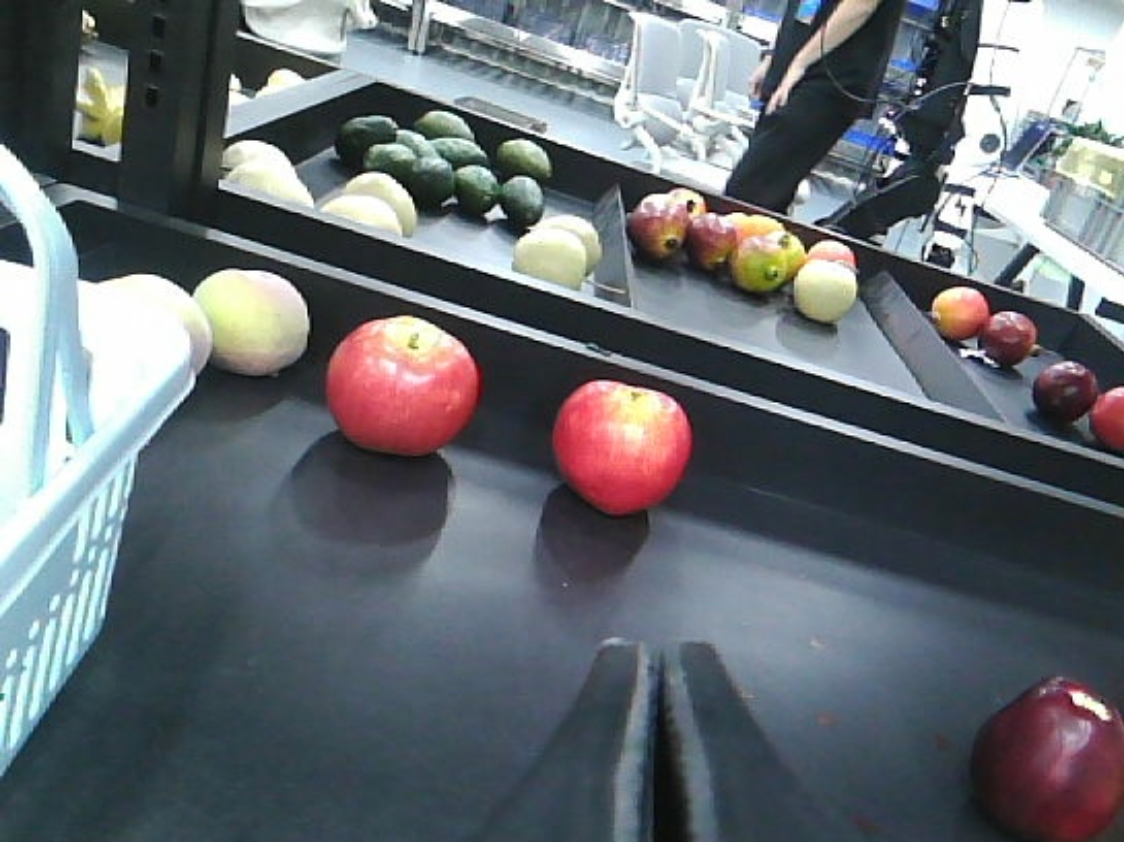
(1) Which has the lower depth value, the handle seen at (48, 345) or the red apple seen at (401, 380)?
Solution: the handle
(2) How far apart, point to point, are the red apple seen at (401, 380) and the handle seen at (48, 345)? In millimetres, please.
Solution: 373 millimetres
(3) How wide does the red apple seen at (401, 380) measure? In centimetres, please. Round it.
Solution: 10 centimetres
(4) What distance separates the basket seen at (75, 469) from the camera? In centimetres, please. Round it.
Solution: 32 centimetres
